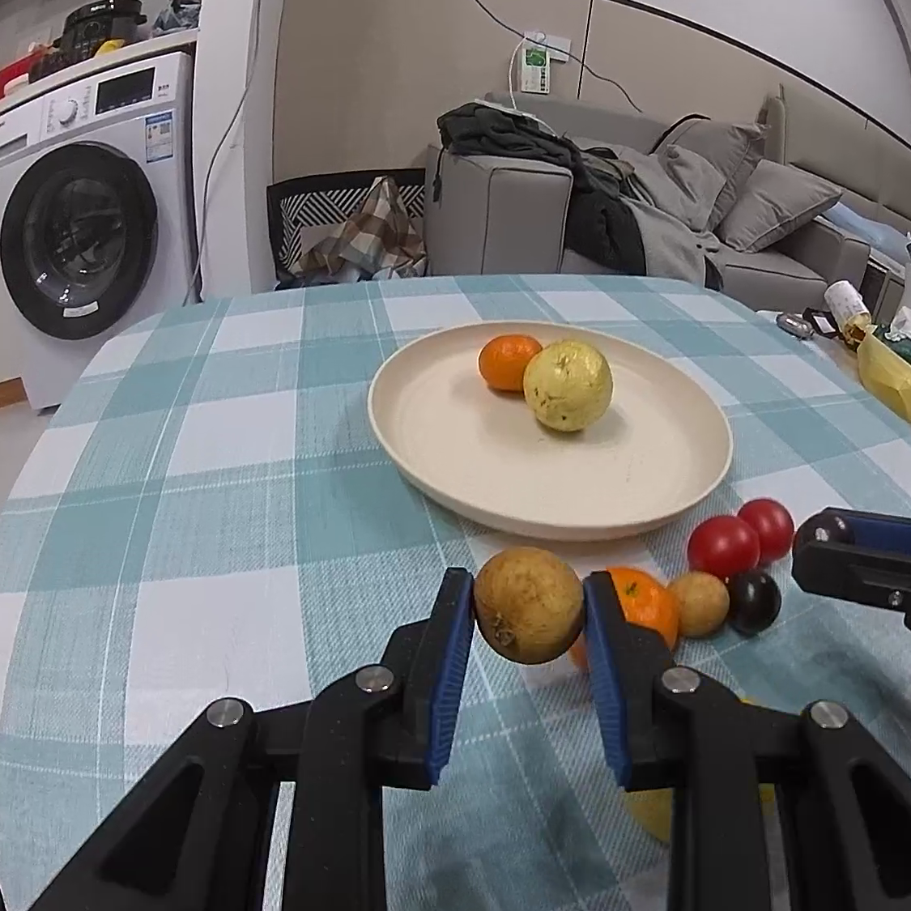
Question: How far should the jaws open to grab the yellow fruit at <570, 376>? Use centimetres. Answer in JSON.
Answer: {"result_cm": 4.8}

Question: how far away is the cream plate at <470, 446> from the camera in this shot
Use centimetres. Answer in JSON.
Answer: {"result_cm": 25.9}

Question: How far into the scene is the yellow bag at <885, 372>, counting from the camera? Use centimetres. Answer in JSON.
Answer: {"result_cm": 57.7}

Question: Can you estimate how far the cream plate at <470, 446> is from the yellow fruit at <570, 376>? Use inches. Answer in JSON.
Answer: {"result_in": 2.5}

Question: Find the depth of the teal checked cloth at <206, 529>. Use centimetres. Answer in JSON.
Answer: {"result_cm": 19.3}

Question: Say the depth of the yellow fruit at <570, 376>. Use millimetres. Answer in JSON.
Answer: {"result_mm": 251}

